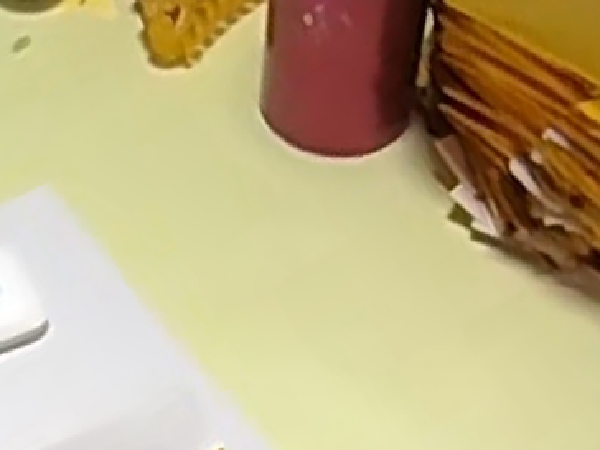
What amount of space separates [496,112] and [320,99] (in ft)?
0.249

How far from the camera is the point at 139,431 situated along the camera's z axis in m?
0.469

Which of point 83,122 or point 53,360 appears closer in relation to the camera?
point 53,360

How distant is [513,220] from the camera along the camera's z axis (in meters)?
0.537

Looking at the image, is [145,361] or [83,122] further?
[83,122]

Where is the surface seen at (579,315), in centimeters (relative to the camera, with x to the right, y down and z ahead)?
(11.0, 3.5, 52.7)

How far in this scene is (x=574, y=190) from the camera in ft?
1.661

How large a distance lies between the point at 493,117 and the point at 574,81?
0.052 meters

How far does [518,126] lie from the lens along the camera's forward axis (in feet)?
1.700

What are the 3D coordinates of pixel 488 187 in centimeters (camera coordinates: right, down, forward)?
(7.8, -1.6, 54.9)

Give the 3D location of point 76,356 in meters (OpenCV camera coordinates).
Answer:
(-0.085, 0.050, 0.491)

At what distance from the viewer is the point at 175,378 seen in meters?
0.485

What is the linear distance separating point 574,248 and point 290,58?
0.140 m

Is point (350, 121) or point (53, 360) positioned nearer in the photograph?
point (53, 360)

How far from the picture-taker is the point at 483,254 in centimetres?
53.9

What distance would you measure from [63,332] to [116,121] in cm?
12.5

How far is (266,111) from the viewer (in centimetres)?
58.1

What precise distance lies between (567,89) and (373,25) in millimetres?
88

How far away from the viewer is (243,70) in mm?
601

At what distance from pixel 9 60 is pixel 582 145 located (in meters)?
0.275

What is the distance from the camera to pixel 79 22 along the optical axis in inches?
24.68
